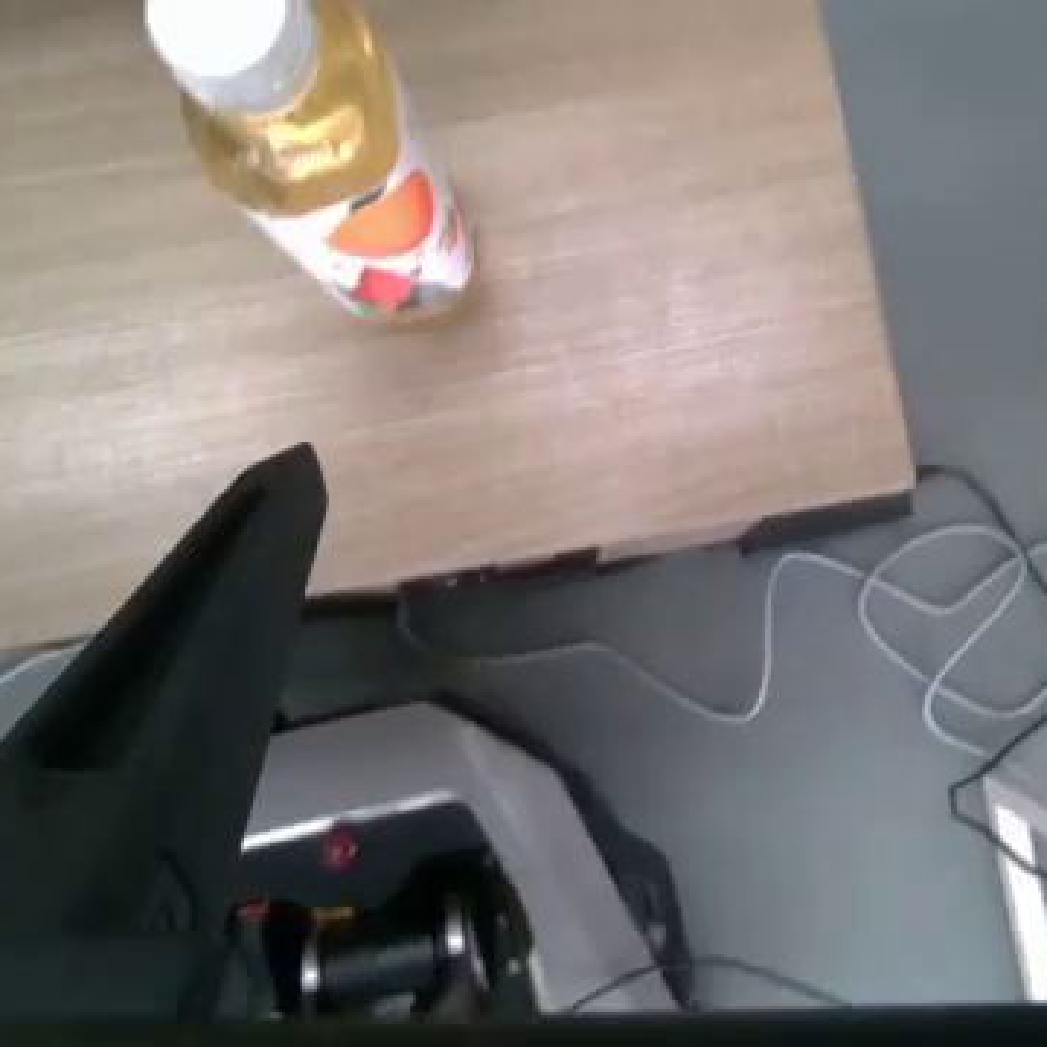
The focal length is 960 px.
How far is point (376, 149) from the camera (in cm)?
28.6
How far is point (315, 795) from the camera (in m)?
0.891
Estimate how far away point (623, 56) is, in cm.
41.8
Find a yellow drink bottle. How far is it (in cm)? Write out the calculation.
Position in the image: (318, 146)
Edge pixels: (223, 190), (404, 104)
Size in the image = sqrt((404 - 223)**2 + (190 - 104)**2) = 200 px
Physical size ~ 6.0 cm
Depth = focal length * physical size / size in the image = 960 * 6.0 / 200 = 28.8 cm
